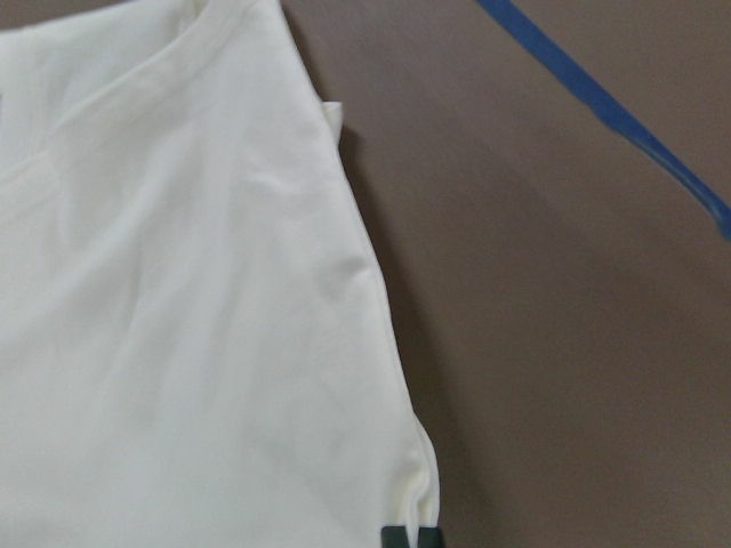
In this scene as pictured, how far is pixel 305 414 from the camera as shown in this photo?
0.228 m

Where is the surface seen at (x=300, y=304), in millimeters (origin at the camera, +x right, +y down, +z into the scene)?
(-30, 15, 239)

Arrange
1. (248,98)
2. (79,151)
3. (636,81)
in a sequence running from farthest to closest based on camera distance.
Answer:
(79,151)
(248,98)
(636,81)

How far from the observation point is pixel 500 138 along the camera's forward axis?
9.12 inches

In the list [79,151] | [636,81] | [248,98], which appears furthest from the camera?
[79,151]

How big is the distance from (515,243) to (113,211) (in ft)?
0.669

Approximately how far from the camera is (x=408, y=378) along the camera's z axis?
0.244 m

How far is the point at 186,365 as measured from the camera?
0.863 feet

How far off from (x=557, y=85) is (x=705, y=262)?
95mm

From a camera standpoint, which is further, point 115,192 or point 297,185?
point 115,192

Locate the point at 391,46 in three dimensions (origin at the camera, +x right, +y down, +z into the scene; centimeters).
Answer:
(1.1, -10.4, 24.3)

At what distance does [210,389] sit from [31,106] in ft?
0.588

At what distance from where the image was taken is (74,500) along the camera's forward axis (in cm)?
27.8

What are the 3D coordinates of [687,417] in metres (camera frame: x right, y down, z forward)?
(0.132, 0.060, 0.216)

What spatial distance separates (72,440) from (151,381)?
5.9cm

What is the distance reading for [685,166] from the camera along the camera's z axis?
0.214 meters

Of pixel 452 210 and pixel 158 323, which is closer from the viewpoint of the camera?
pixel 452 210

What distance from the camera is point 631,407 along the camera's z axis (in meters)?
0.222

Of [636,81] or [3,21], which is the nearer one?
[636,81]

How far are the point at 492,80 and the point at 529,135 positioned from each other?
0.029m

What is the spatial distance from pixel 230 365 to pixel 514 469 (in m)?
0.139

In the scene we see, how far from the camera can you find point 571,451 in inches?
8.96

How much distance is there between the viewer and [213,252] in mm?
263
